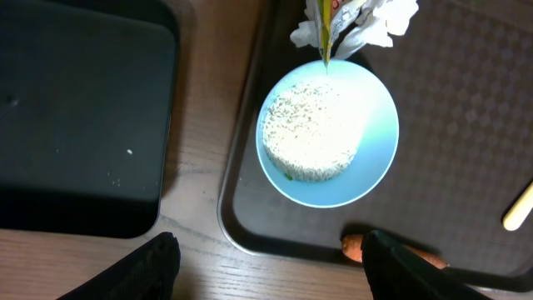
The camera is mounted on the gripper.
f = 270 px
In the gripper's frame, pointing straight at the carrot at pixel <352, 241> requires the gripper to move down.
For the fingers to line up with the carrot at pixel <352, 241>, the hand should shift 0.08 metres to the right.
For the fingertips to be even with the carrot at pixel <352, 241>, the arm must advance 0.13 metres.
